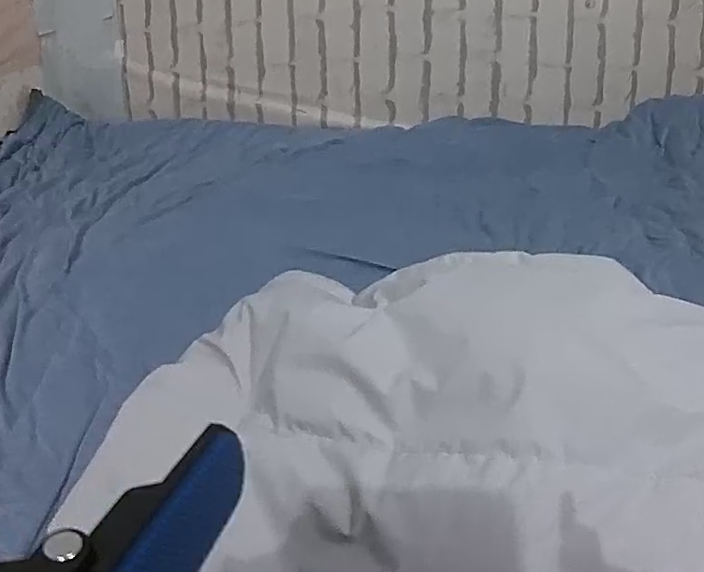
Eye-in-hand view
Depth reading at the spot at <177, 110>? Give it in cm. Answer: Around 150.4 centimeters.
how about the blue bedsheet @ <7, 296>, is it farther than 100 centimeters from the camera
True or false? Answer: False.
For this image, is the spot at <62, 398> less than 30 centimeters away from the camera? True or false? Answer: False.
